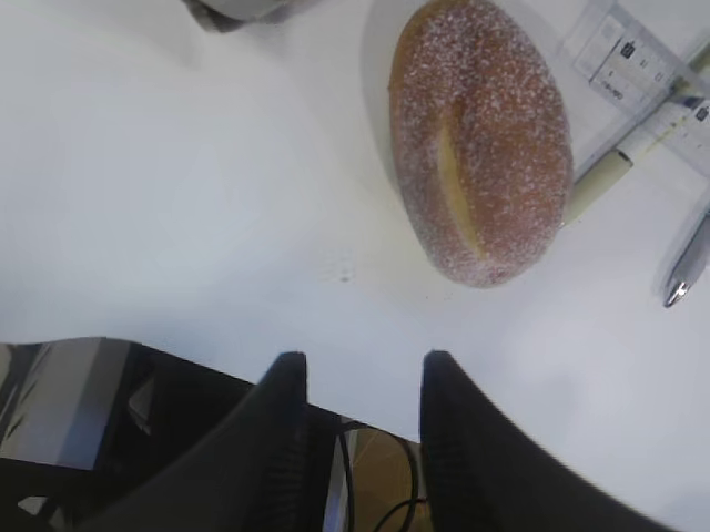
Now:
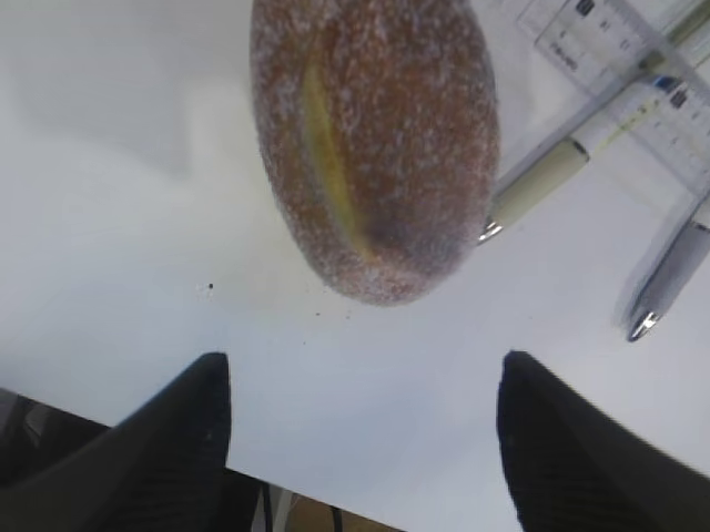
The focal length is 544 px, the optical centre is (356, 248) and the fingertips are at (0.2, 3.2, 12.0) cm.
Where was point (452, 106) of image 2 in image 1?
[543, 149]
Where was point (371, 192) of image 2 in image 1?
[488, 211]
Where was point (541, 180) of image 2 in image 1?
[596, 183]
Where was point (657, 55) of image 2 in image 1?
[683, 81]
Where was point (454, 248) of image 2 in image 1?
[541, 244]
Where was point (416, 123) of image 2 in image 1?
[519, 163]
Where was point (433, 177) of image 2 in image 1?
[530, 198]
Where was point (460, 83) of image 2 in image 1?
[549, 133]
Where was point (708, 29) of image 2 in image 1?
out of view
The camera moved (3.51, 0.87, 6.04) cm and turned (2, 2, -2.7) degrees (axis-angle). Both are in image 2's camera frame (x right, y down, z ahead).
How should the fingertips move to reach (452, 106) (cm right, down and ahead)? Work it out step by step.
Match in image 1: (543, 149)
Lens distortion: small
Corrected for the turn = (543, 149) rotated by (-2, -2, 2.7) degrees = (525, 178)
Shift in x = 525 - 452 = 73 px
Pixels from centre = 525 - 356 = 169 px
Depth = (focal length · move right - pixels from centre · move ahead) / shift = (544 · 3.51 - 169 · 6.04) / 73 = (1909.44 - 1020.76) / 73 = 888.68 / 73 = 12.2 cm
Right of the camera = (x - centre x) · depth / focal length = (452 - 356) · 12.2 / 544 = 2.2 cm
Down from the camera = (y - centre y) · depth / focal length = (106 - 248) · 12.2 / 544 = -3.2 cm
Offset = (right, down, depth) - fingertips = (2.2, -3.2, 12.2) - (0.2, 3.2, 12.0) = (2.0, -6.4, 0.2) cm
Between the fingers? no
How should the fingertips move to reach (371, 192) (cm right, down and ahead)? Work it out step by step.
Match in image 1: (488, 211)
Lens distortion: small
Corrected for the turn = (488, 211) rotated by (-2, -2, 2.7) degrees = (469, 236)
Shift in x = 469 - 371 = 98 px
Pixels from centre = 469 - 356 = 113 px
Depth = (focal length · move right - pixels from centre · move ahead) / shift = (544 · 3.51 - 113 · 6.04) / 98 = (1909.44 - 682.52) / 98 = 1226.92 / 98 = 12.5 cm
Right of the camera = (x - centre x) · depth / focal length = (371 - 356) · 12.5 / 544 = 0.3 cm
Down from the camera = (y - centre y) · depth / focal length = (192 - 248) · 12.5 / 544 = -1.3 cm
Offset = (right, down, depth) - fingertips = (0.3, -1.3, 12.5) - (0.2, 3.2, 12.0) = (0.1, -4.5, 0.5) cm
Between the fingers? no
